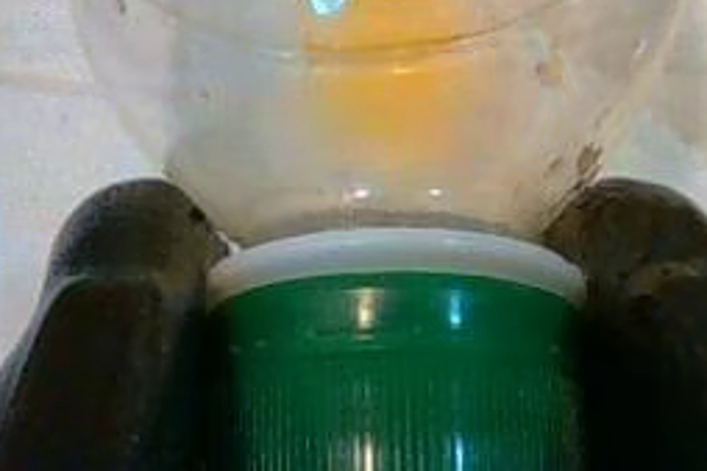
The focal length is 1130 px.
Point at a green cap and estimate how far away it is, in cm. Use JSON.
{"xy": [391, 408], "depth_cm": 7.5}
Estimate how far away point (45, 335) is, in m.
0.072
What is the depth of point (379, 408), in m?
0.075
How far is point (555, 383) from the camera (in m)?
0.080
